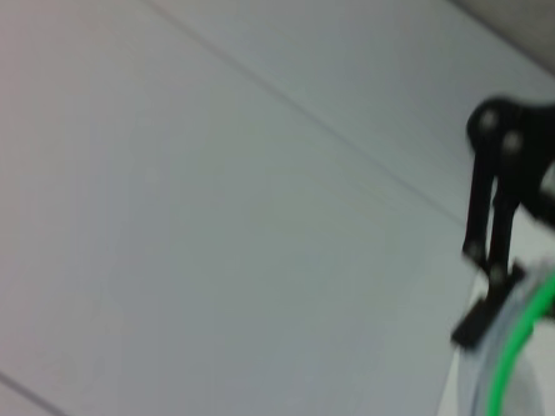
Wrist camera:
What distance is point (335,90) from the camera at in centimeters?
81.9
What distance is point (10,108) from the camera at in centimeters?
60.2
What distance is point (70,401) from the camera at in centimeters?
49.2
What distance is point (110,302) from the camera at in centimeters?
54.7
